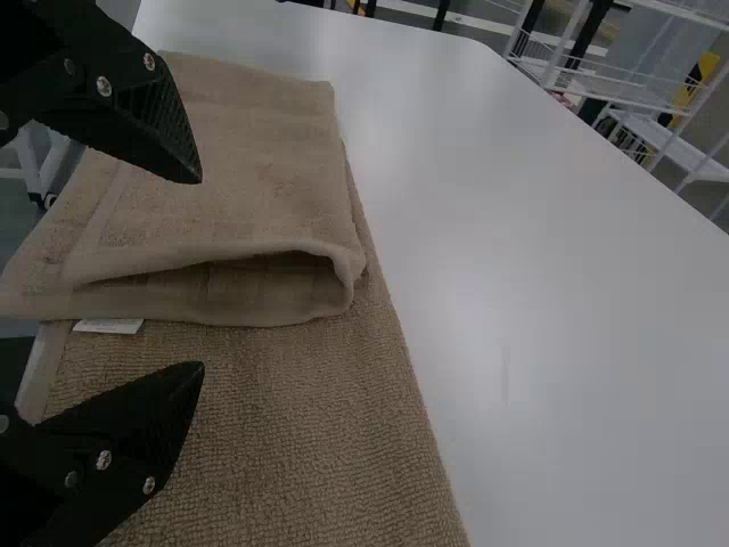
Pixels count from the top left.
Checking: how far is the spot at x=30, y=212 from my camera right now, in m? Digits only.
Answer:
1.380
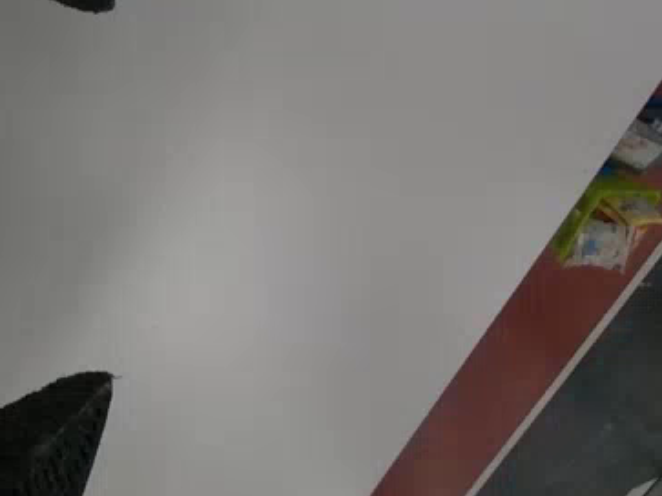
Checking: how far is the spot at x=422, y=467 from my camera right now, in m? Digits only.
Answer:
3.062
